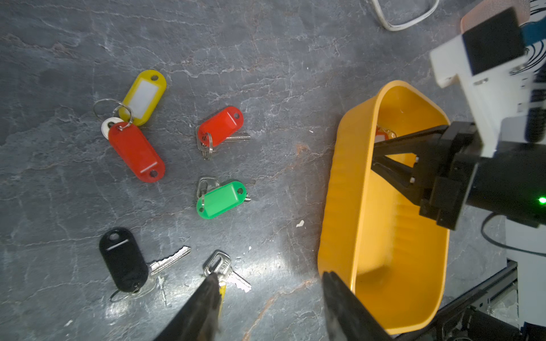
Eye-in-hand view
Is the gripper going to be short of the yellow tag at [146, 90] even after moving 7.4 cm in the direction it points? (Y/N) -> Y
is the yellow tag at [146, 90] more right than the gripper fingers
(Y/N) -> N
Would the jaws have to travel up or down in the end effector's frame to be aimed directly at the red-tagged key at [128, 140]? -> up
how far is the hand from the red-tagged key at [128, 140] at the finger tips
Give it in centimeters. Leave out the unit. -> 14.2
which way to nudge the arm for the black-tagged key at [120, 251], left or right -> left
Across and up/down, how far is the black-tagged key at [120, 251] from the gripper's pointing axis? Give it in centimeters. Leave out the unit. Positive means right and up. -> [-11.8, -3.1]
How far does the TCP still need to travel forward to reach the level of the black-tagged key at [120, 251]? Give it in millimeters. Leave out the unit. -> 44
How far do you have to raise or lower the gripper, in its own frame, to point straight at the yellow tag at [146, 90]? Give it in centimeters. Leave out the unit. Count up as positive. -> 7.3
